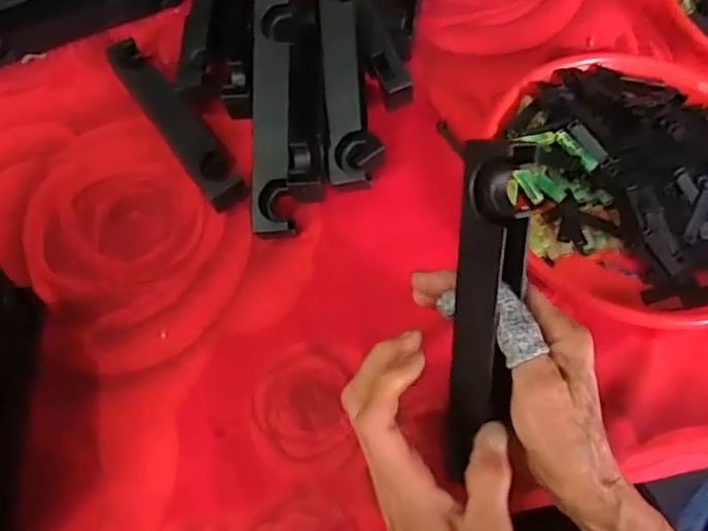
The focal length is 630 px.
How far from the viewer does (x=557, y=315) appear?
333 mm

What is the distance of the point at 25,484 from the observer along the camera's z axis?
408 millimetres

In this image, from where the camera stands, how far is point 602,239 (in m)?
0.476

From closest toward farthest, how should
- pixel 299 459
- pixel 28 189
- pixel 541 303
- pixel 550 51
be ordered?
pixel 541 303 < pixel 299 459 < pixel 28 189 < pixel 550 51

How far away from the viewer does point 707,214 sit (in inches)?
17.82

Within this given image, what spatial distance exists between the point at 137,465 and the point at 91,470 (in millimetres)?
29

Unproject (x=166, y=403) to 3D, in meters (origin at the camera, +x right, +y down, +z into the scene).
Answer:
(-0.129, 0.095, 0.440)

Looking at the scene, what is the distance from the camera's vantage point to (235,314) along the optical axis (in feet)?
1.546

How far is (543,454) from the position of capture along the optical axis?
1.035 ft

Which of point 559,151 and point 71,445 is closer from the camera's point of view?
point 71,445

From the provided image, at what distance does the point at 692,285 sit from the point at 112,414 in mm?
427

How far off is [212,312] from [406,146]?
21.0 centimetres

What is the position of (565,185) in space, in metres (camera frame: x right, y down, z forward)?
(0.166, -0.063, 0.481)

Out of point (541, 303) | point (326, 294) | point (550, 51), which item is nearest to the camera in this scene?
point (541, 303)

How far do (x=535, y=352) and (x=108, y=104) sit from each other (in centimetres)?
44.6

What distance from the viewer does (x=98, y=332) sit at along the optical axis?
46.8cm

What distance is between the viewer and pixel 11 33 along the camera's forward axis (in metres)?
0.582

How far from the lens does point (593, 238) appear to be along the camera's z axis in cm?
47.5

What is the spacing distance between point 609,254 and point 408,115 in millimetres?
208

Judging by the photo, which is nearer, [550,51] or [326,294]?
[326,294]

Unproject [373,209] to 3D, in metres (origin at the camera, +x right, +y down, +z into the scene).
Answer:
(0.015, -0.044, 0.495)

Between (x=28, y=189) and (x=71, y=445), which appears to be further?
(x=28, y=189)

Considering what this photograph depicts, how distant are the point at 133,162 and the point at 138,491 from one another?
10.62 inches
